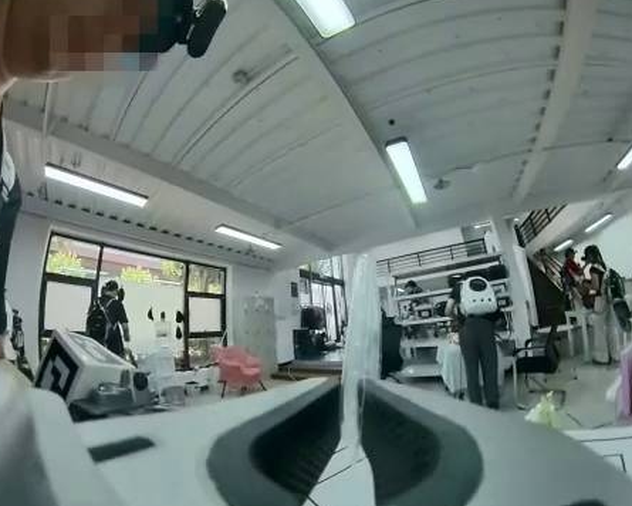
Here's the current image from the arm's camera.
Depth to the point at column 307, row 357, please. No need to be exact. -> Its depth is about 4.39 m.
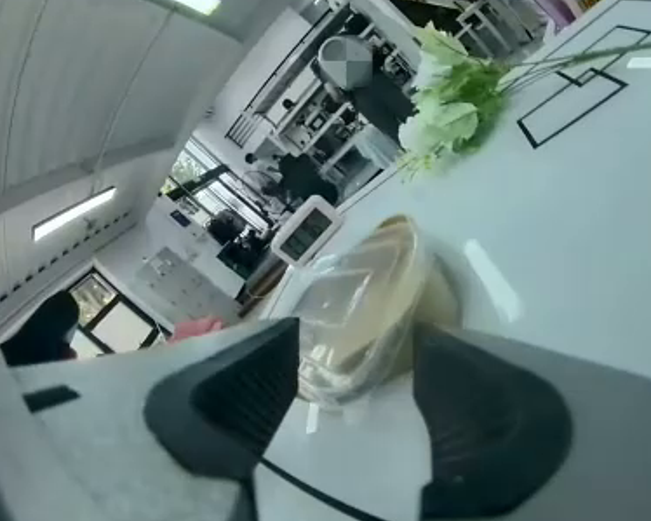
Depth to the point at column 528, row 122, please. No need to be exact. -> Its depth is about 0.18 m.
